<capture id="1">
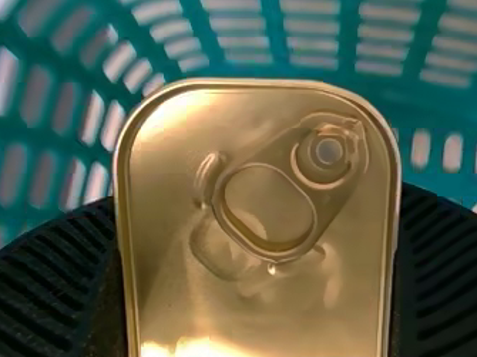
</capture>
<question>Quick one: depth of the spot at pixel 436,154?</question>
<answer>30.2 centimetres</answer>
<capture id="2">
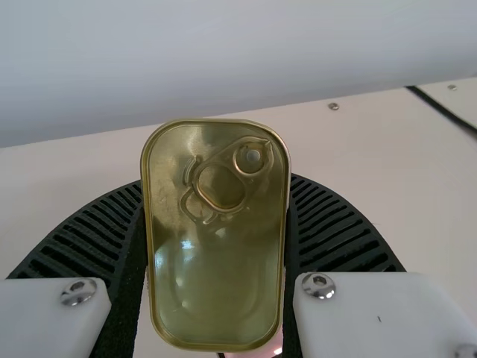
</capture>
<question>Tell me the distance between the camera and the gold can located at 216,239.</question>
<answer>10.8 centimetres</answer>
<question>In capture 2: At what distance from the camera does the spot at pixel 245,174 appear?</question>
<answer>10.3 centimetres</answer>
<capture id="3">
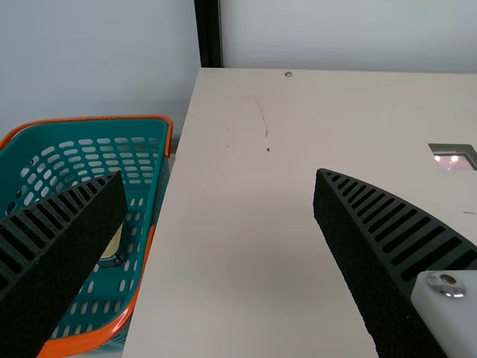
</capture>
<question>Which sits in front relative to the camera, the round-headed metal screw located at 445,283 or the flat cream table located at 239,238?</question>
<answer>the round-headed metal screw</answer>
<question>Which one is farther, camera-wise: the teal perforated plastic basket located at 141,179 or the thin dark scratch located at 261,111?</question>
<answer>the teal perforated plastic basket</answer>
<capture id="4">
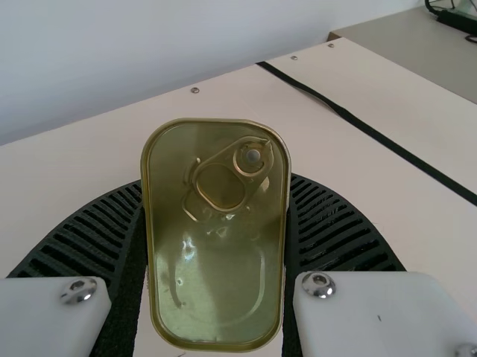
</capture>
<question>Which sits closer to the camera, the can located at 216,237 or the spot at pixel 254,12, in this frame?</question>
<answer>the can located at 216,237</answer>
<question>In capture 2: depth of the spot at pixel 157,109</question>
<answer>35.2 centimetres</answer>
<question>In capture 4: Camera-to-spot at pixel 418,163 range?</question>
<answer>42.6 centimetres</answer>
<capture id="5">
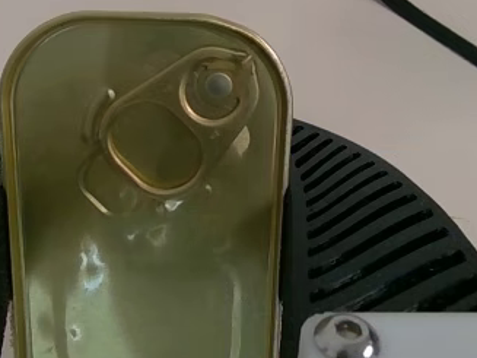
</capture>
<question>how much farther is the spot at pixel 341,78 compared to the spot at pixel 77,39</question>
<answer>31.3 centimetres</answer>
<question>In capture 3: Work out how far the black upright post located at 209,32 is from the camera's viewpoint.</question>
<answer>51.4 centimetres</answer>
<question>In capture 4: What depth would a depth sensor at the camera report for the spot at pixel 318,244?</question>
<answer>9.2 centimetres</answer>
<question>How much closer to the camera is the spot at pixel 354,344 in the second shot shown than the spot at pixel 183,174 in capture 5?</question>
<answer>5.3 centimetres</answer>
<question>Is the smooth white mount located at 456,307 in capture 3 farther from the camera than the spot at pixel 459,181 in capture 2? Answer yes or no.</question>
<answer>no</answer>
